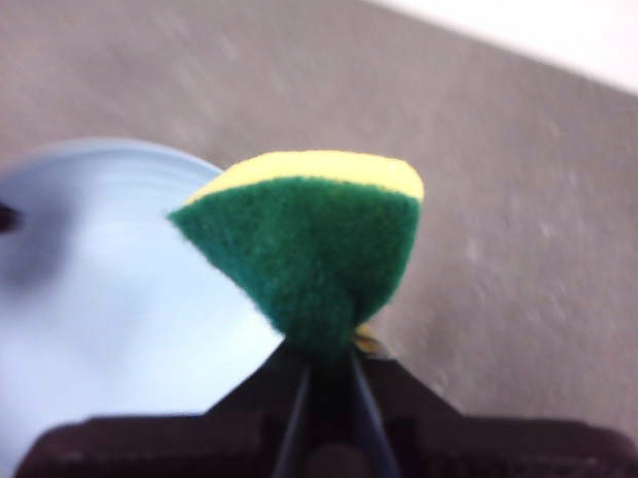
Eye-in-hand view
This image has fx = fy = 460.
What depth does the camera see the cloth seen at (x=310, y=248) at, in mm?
104 mm
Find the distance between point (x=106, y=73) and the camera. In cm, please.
54.3 cm
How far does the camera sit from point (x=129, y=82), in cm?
53.9 cm
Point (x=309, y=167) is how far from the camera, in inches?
4.4 in
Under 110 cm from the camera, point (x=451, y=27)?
yes
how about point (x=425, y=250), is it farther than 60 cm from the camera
no
